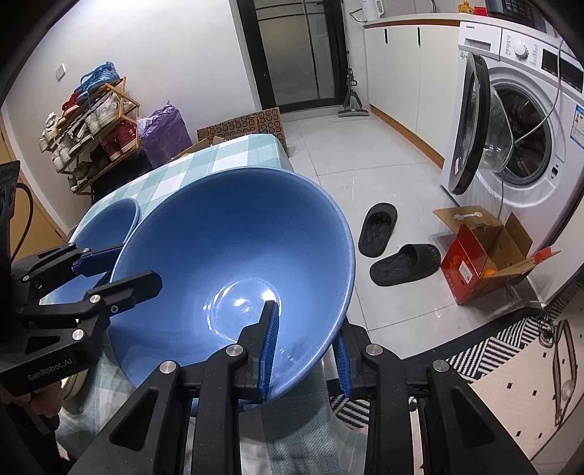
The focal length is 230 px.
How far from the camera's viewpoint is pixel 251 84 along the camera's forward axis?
1.025 meters

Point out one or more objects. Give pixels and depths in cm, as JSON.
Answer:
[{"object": "open red carton", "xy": [475, 267], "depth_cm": 48.2}]

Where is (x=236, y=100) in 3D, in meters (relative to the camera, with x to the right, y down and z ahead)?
(-0.368, -0.856, 1.006)

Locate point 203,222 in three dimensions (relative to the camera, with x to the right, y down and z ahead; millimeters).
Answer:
(-86, -27, 181)

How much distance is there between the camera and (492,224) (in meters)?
0.570

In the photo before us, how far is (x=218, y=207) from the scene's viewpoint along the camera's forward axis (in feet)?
0.589

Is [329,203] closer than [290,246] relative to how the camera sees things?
Yes

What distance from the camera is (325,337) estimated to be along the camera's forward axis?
8.9 centimetres

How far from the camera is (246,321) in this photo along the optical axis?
0.560 feet

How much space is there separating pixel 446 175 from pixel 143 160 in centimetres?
165.3

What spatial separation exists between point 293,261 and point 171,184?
405 mm

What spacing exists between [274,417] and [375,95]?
2042 mm

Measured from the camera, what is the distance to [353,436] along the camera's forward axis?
225mm

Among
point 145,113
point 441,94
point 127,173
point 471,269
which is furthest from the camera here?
point 127,173

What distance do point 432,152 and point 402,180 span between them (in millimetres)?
336

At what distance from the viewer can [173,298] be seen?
16.4 cm

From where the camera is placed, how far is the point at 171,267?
0.558 feet

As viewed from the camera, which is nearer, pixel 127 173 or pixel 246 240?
pixel 246 240
